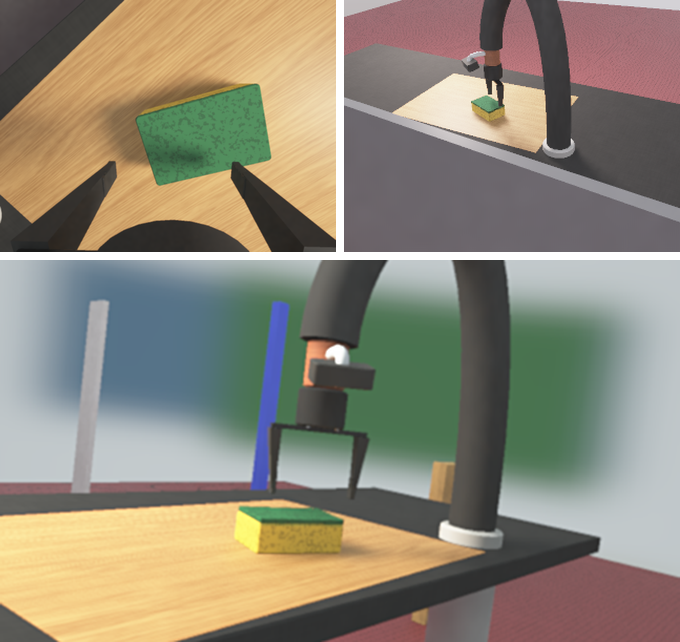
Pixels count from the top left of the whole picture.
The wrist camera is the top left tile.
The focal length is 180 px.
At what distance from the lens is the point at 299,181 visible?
0.201 m

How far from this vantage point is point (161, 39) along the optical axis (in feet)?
0.564

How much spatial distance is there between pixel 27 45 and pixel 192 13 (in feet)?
2.712

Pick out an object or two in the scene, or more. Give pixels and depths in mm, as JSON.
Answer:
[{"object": "sponge", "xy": [205, 133], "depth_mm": 151}]

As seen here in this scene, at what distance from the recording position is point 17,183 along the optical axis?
0.710ft

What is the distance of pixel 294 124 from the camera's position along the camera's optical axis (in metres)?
0.186

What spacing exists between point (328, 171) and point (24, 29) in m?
0.902

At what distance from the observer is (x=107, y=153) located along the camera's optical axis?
20.2cm

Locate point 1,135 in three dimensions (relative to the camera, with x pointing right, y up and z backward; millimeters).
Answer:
(-190, -11, -203)

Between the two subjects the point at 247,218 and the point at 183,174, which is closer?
the point at 183,174

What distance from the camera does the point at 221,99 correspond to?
0.473 ft

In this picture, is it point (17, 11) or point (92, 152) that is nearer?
point (92, 152)

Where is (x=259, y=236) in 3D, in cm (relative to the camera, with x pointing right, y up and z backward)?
(11.3, -13.6, -22.0)

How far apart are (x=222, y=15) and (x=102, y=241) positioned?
0.971 feet

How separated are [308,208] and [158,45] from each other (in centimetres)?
24.9

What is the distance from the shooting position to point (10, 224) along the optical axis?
0.232 meters

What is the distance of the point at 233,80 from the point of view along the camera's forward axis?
17.8 centimetres

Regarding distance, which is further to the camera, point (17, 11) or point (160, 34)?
point (17, 11)
